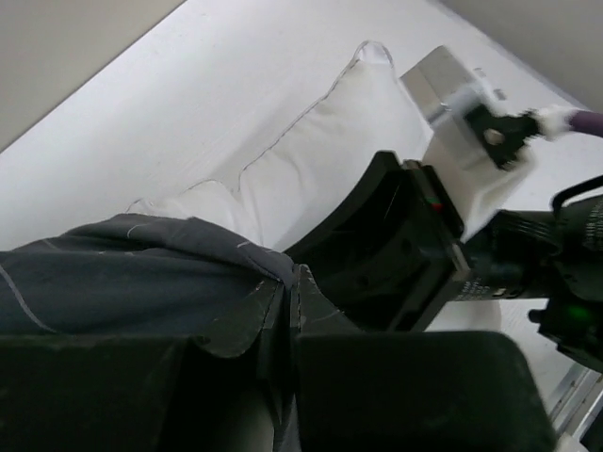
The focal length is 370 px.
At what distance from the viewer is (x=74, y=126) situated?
18.71 inches

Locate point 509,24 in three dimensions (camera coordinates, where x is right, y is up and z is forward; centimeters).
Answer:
(29.8, 29.1, 51.8)

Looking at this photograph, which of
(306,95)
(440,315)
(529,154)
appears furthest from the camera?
(306,95)

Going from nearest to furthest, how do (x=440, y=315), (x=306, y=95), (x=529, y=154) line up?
(x=529, y=154)
(x=440, y=315)
(x=306, y=95)

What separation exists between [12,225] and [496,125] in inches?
20.77

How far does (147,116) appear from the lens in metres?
0.481

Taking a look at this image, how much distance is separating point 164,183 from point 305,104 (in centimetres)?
21.1

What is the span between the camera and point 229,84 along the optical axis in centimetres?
49.4

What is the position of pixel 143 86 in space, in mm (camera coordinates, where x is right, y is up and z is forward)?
(-217, 190, 492)

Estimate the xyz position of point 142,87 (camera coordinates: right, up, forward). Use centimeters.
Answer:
(-21.8, 18.9, 49.1)

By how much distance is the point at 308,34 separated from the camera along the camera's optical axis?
20.35 inches

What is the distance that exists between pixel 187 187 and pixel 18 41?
0.233m

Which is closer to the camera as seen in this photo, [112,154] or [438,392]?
[438,392]

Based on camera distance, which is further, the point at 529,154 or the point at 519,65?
the point at 519,65

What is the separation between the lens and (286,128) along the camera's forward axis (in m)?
0.478

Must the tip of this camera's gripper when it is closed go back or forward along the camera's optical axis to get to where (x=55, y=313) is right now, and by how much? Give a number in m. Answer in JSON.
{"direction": "forward", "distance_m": 0.085}

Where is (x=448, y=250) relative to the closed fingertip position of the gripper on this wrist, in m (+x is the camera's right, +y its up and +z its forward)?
(0.075, 0.005, 0.022)

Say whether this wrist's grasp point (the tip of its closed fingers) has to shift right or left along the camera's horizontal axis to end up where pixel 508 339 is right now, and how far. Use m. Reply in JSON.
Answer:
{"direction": "right", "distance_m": 0.025}

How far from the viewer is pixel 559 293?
20.9 centimetres

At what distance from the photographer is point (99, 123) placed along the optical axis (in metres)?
0.477

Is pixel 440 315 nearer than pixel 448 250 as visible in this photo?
No

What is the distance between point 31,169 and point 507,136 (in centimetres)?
53.4

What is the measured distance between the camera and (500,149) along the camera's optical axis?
0.152 metres

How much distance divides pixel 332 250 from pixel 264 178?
23.5 cm

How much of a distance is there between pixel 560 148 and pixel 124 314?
552 mm

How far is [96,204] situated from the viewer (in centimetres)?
44.9

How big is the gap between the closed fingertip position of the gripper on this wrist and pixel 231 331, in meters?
0.072
